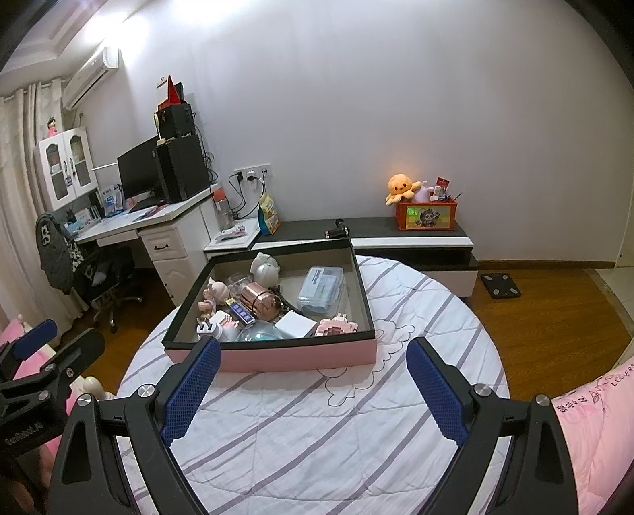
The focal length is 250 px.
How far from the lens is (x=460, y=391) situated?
0.065m

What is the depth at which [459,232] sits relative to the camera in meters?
1.197

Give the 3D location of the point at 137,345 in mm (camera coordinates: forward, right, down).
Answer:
(1271, -1200, 567)

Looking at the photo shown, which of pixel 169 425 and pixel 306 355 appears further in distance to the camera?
pixel 306 355

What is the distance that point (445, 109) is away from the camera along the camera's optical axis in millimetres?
1084

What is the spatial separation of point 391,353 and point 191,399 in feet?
0.879

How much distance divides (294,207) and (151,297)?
140.9 centimetres

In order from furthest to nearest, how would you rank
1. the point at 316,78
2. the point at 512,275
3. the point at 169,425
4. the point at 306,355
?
the point at 512,275 > the point at 316,78 > the point at 306,355 > the point at 169,425

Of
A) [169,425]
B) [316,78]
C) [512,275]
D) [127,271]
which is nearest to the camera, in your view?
[169,425]

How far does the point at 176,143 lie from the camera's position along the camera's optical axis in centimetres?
112.4

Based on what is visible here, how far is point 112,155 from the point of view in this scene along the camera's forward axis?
4.858 ft

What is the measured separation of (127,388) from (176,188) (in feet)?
4.033

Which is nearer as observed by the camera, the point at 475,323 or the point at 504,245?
the point at 475,323

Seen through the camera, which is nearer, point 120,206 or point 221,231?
point 221,231

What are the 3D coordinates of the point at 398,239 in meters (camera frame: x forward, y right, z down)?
(1.196, 0.407, -0.090)

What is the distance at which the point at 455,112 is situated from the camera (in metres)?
1.077

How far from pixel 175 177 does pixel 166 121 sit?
0.350 metres

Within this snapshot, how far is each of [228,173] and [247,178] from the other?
0.148 metres

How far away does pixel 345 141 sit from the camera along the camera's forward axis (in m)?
1.293

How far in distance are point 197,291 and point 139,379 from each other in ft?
0.604

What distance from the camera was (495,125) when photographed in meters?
1.045

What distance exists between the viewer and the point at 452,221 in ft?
3.940

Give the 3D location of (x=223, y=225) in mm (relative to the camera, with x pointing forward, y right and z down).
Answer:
(1518, -599, -209)
